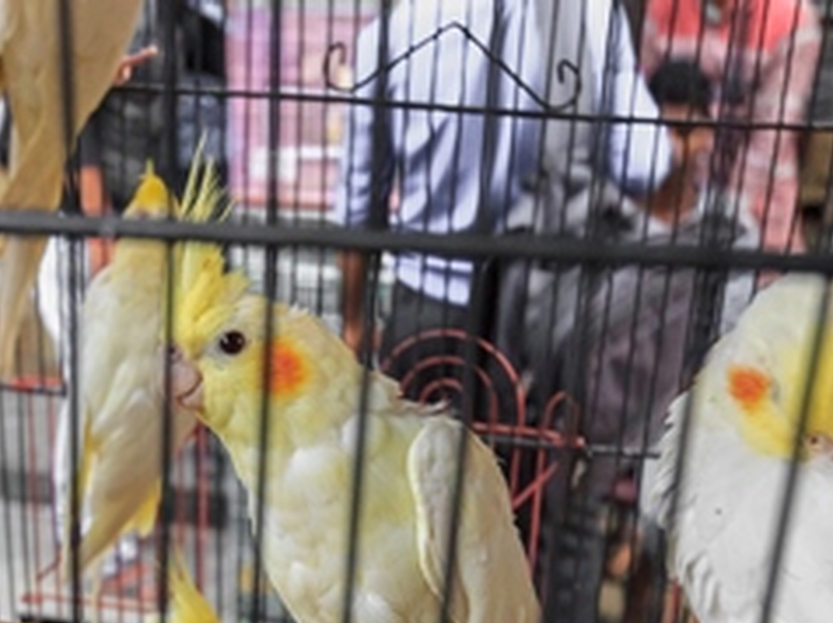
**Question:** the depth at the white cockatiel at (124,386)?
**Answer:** ~76.8 centimetres

